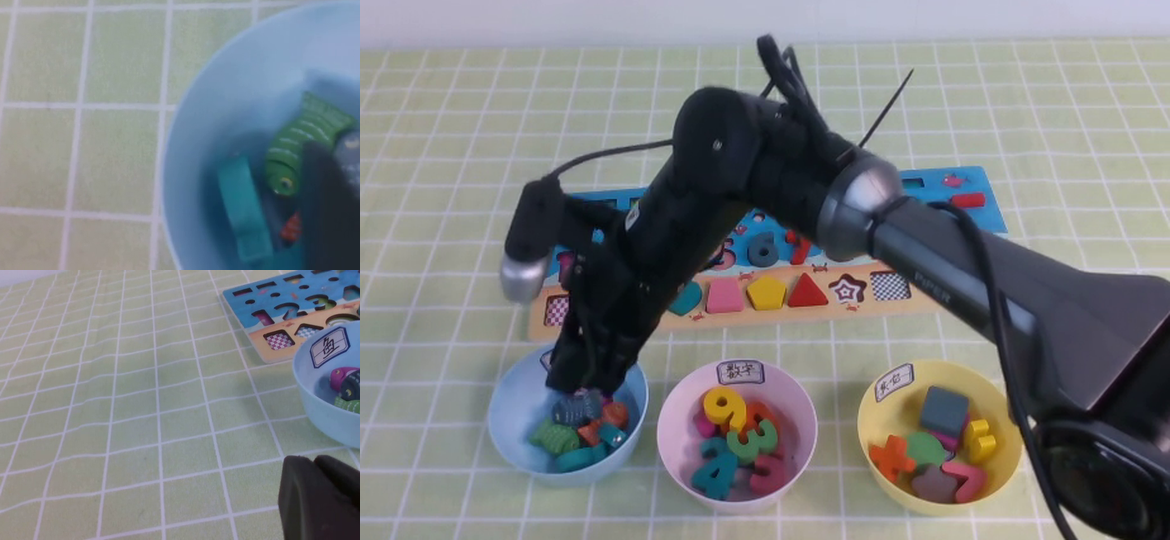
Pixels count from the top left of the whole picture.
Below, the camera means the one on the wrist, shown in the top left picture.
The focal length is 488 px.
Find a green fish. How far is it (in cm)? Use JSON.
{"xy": [295, 140], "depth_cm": 19.4}
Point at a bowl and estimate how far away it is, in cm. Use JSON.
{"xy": [234, 67], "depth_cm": 19.3}
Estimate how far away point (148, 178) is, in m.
0.222
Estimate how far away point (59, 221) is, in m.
0.225
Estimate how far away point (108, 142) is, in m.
0.230
